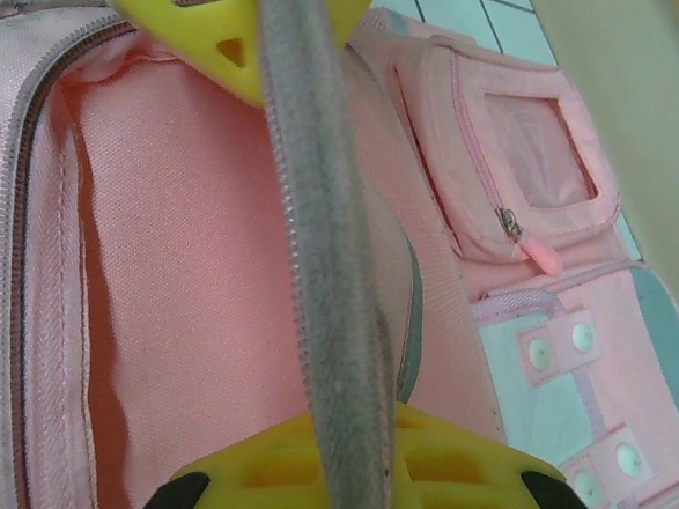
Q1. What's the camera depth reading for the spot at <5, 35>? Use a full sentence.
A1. In this image, the depth of the spot at <5, 35> is roughly 13.1 centimeters.

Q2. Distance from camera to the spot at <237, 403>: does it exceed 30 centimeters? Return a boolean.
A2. false

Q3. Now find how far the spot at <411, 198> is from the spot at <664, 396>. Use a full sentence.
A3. In the real scene, the spot at <664, 396> and the spot at <411, 198> are separated by 18.5 centimeters, point to point.

